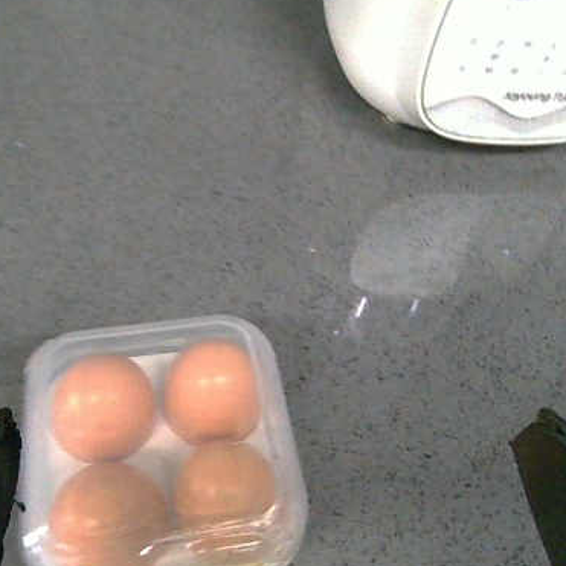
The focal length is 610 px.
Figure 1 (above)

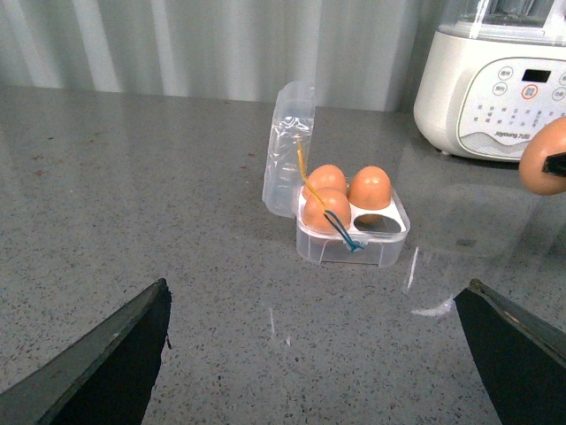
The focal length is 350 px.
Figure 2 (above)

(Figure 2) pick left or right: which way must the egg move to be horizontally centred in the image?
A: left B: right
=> A
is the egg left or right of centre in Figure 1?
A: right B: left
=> B
